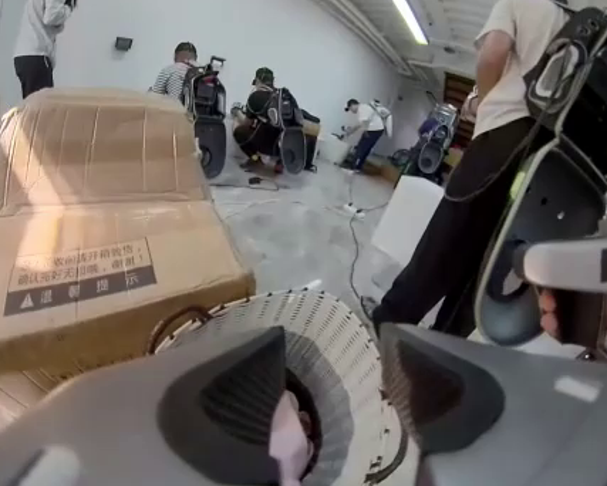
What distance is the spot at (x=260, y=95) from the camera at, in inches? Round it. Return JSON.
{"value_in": 67}

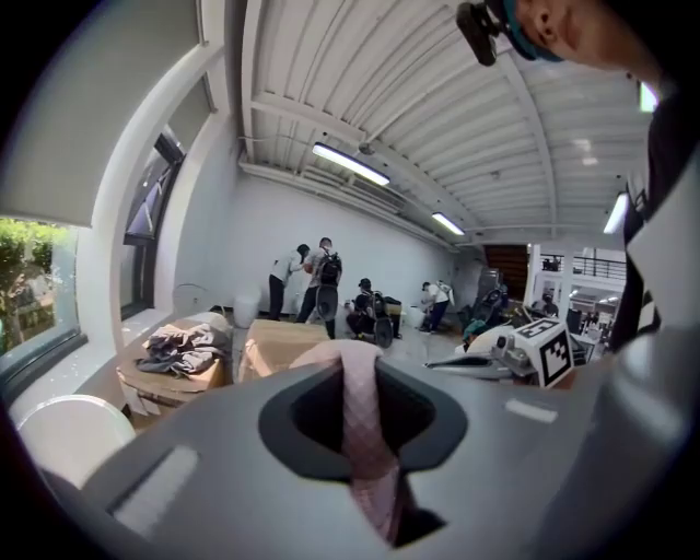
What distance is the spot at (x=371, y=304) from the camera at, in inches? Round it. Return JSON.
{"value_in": 93}

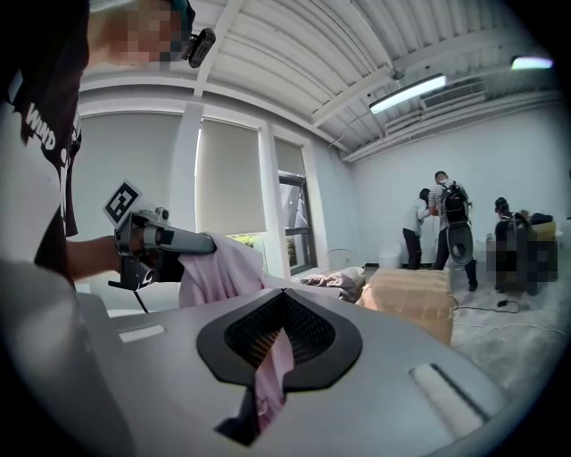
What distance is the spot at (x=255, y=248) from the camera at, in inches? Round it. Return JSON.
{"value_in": 65}

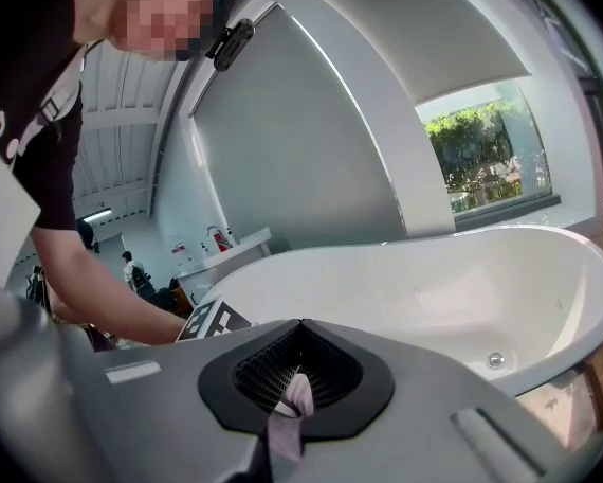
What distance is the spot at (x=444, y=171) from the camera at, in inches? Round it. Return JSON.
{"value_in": 26}

